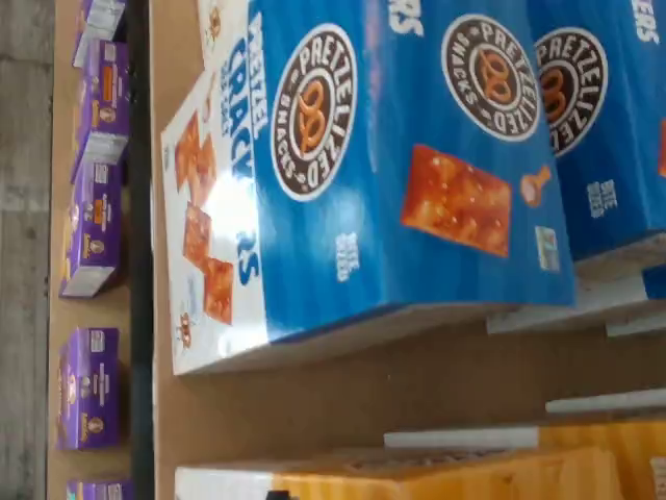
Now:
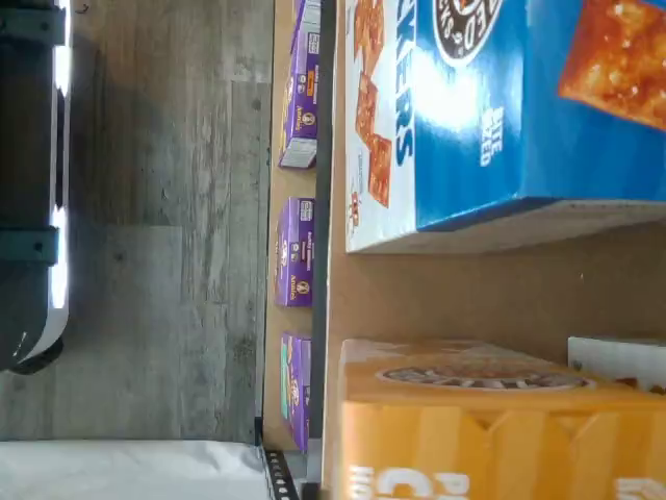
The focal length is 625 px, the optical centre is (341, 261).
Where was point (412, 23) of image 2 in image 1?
[250, 163]
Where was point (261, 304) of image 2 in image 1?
[39, 452]
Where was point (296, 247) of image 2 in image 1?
[86, 381]
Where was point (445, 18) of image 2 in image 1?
[286, 161]
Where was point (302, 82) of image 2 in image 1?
[89, 211]
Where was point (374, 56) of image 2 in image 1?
[204, 190]
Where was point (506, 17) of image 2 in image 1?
[349, 164]
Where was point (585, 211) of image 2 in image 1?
[420, 314]
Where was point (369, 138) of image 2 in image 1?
[204, 261]
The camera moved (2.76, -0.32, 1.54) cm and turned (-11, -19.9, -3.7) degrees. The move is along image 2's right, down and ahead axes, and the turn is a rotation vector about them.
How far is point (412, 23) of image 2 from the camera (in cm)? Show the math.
Match in image 1: (250, 163)
Lens distortion: small
Corrected for the turn = (250, 163) rotated by (11, 19.9, 3.7) degrees = (482, 33)
Disparity in x = 482 − 412 = 70 px
Pixels from centre = 482 − 341 = 141 px
Depth = (focal length × move right − pixels from centre × move ahead) ÷ disparity = (625 × 2.76 − 141 × 1.54) ÷ 70 = (1725 − 217.14) ÷ 70 = 1507.86 ÷ 70 = 21.5 cm
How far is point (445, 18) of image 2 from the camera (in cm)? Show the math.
Match in image 1: (286, 161)
Lens distortion: small
Corrected for the turn = (286, 161) rotated by (11, 19.9, 3.7) degrees = (522, 29)
Disparity in x = 522 − 445 = 77 px
Pixels from centre = 522 − 341 = 181 px
Depth = (focal length × move right − pixels from centre × move ahead) ÷ disparity = (625 × 2.76 − 181 × 1.54) ÷ 77 = (1725 − 278.74) ÷ 77 = 1446.26 ÷ 77 = 18.8 cm
